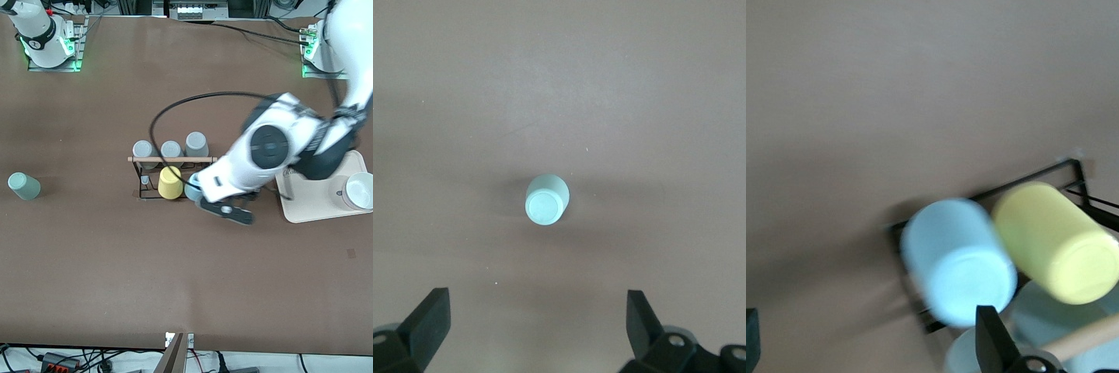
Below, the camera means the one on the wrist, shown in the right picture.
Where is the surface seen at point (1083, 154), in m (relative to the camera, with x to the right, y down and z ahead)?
(0.173, -0.037, 0.440)

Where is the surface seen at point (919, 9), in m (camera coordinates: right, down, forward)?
(-0.013, -0.175, 0.357)

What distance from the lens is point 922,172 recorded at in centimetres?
39.1

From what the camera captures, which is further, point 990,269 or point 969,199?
point 969,199

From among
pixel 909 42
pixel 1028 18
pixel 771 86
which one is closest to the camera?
pixel 771 86

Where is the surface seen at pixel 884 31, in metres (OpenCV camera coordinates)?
(-0.047, -0.152, 0.351)

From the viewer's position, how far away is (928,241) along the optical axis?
0.292 m

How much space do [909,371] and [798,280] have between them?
17.3cm

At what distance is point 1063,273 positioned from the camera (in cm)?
26.7

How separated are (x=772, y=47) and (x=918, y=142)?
6.67 inches

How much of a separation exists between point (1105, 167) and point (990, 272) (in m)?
0.255

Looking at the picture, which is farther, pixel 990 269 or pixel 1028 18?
pixel 1028 18

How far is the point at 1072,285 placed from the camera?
272 millimetres

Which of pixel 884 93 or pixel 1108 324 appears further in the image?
pixel 884 93

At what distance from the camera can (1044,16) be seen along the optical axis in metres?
0.394

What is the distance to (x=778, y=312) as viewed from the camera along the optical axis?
0.378 meters

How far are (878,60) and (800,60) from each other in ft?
0.249

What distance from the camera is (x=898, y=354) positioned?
1.399 feet

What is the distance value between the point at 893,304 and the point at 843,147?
0.184 meters

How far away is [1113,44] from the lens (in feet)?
1.387

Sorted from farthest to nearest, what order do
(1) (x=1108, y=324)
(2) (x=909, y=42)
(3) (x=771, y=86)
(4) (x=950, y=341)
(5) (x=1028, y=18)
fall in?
(4) (x=950, y=341) > (5) (x=1028, y=18) > (2) (x=909, y=42) > (3) (x=771, y=86) > (1) (x=1108, y=324)

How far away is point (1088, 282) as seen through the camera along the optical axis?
0.274m

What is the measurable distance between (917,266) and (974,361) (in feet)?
0.330
